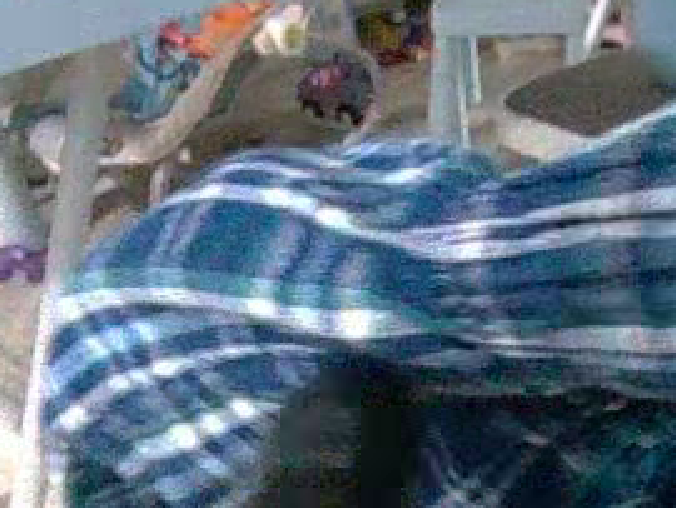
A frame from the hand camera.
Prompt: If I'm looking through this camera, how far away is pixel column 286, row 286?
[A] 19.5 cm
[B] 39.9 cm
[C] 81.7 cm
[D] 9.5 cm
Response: [D]

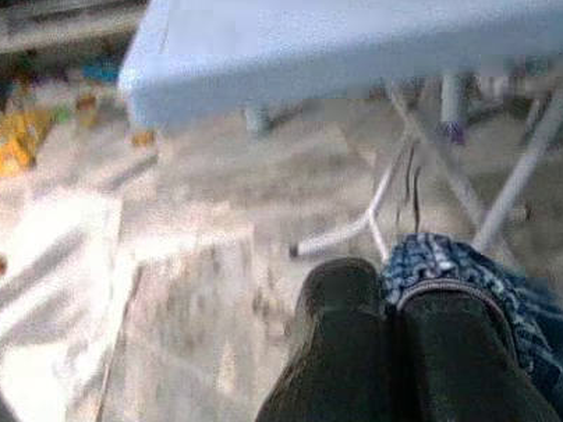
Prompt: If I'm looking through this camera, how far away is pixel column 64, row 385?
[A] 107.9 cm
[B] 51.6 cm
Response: [A]

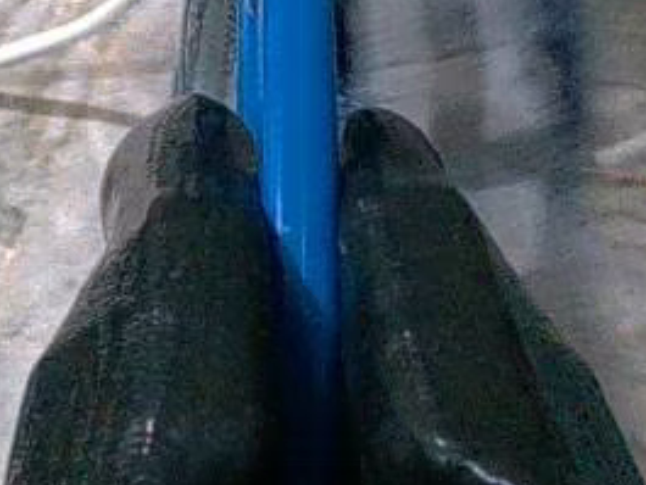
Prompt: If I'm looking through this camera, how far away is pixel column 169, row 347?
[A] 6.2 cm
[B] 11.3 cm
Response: [A]

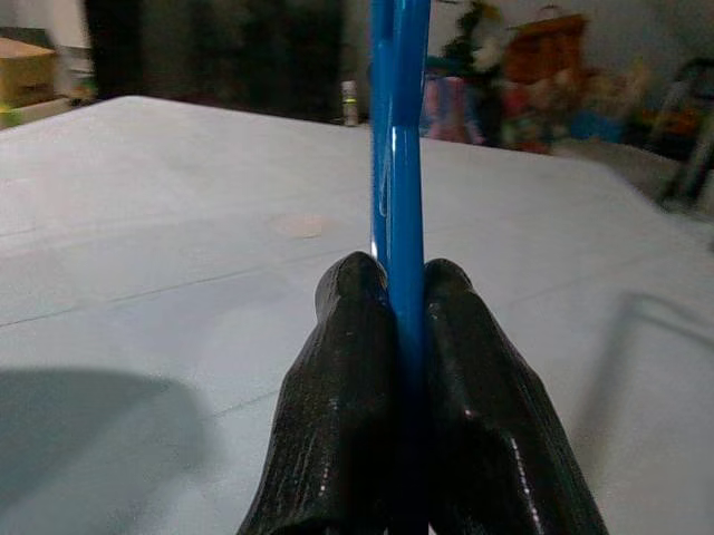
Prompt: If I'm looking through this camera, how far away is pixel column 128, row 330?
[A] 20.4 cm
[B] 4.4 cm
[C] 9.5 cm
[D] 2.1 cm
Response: [A]

